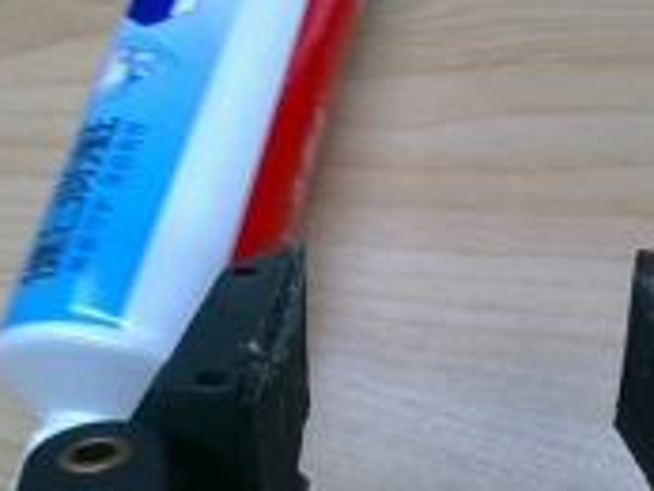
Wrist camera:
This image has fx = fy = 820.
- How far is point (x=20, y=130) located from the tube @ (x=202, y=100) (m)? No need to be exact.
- 0.07 m
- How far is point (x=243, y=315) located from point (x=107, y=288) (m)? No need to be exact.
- 0.04 m
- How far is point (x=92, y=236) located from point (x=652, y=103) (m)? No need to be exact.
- 0.12 m
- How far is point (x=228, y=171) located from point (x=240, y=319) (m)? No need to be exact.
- 0.05 m
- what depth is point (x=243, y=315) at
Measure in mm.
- 86 mm
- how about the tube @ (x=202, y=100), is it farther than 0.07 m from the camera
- yes
